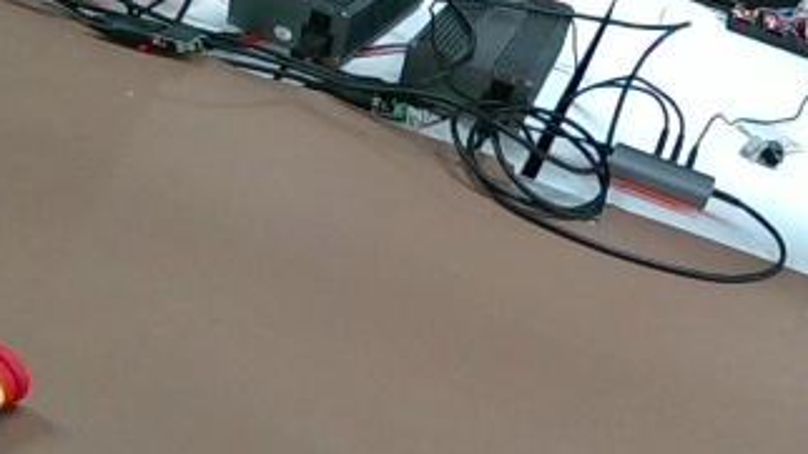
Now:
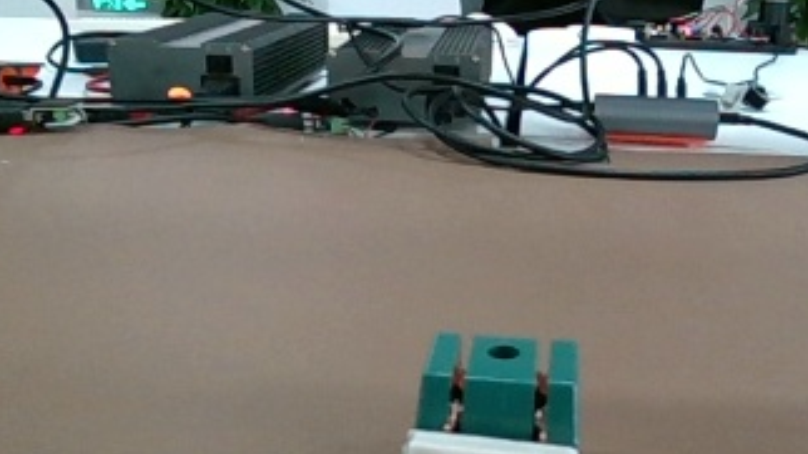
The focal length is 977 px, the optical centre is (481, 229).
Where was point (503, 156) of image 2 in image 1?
[511, 199]
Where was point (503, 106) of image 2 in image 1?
[538, 128]
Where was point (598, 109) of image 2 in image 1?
[614, 156]
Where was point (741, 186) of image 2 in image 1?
[686, 285]
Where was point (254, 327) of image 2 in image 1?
[264, 362]
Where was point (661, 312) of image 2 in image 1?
[544, 424]
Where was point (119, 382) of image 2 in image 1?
[166, 396]
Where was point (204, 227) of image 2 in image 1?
[260, 228]
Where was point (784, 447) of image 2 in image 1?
out of view
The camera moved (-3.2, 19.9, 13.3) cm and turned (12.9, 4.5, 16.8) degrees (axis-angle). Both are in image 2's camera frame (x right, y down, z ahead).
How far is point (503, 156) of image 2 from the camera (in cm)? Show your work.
In image 1: (511, 199)
Lens distortion: small
Corrected for the turn = (511, 199) rotated by (-12.9, -4.5, -16.8) degrees = (457, 422)
Shift in y = 422 − 156 = 266 px
Pixels from centre = 422 − 229 = 193 px
Depth = (focal length × move down − pixels from centre × move ahead) / shift = (977 × 19.9 − 193 × 13.3) / 266 = (19442.3 − 2566.9) / 266 = 16875.4 / 266 = 63.4 cm
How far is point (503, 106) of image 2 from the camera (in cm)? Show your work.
In image 1: (538, 128)
Lens distortion: small
Corrected for the turn = (538, 128) rotated by (-12.9, -4.5, -16.8) degrees = (463, 345)
Shift in y = 345 − 106 = 239 px
Pixels from centre = 345 − 229 = 116 px
Depth = (focal length × move down − pixels from centre × move ahead) / shift = (977 × 19.9 − 116 × 13.3) / 239 = (19442.3 − 1542.8) / 239 = 17899.5 / 239 = 74.9 cm
